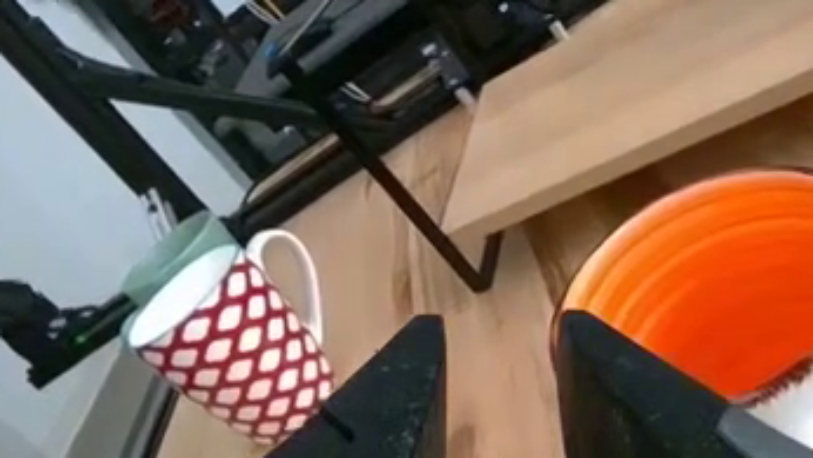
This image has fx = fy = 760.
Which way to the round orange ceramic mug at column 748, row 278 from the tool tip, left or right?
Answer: right
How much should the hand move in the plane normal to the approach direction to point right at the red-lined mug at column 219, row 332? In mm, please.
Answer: 127 left and 152 down
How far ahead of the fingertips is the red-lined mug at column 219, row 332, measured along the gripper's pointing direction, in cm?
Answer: 27.2
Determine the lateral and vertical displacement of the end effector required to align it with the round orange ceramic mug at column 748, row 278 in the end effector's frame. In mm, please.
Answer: 84 right and 42 down
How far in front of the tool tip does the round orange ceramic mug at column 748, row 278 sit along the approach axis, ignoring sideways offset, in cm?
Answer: 11.1
